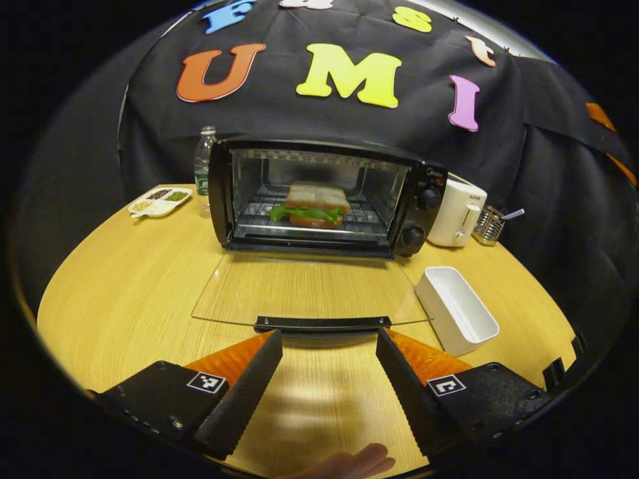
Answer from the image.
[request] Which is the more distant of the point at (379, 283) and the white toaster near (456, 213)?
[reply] white toaster near (456, 213)
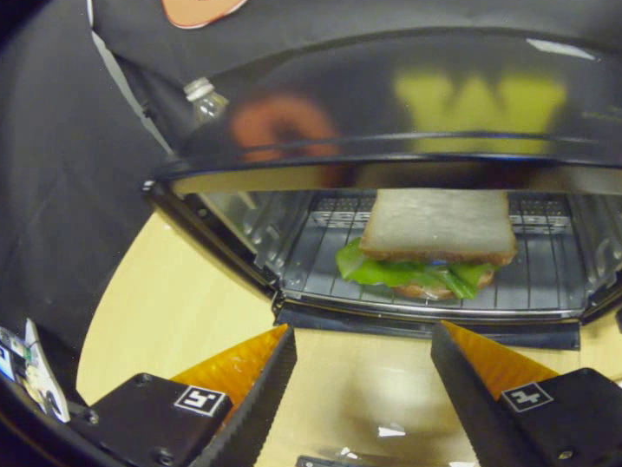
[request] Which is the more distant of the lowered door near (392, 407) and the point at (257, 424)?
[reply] lowered door near (392, 407)
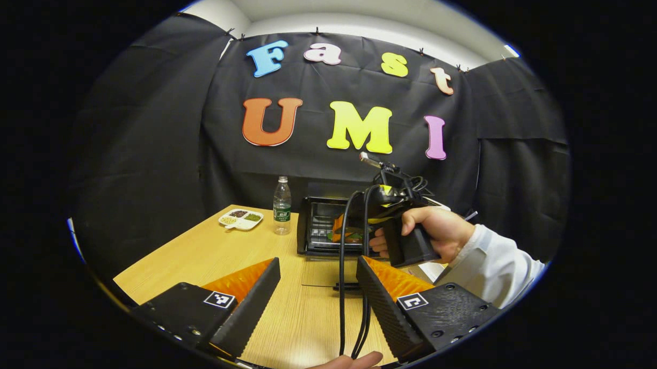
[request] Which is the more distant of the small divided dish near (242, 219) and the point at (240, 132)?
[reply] point at (240, 132)
